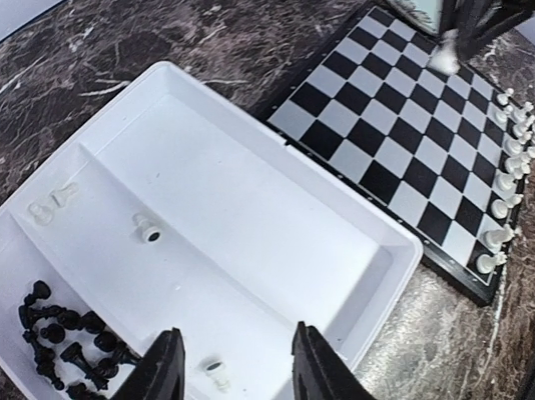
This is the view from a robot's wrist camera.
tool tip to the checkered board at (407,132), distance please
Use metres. That's about 0.283 m.
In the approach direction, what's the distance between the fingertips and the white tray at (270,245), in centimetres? Estimated 15.1 cm.
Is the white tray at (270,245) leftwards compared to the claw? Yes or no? No.
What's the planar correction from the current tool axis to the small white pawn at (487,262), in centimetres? Go 22.4 cm right and 9.2 cm down.
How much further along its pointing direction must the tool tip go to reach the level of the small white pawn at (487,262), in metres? The small white pawn at (487,262): 0.119 m.
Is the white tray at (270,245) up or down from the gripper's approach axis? It's down in the gripper's frame.
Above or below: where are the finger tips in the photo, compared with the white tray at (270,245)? The finger tips appear below the white tray at (270,245) in the photo.
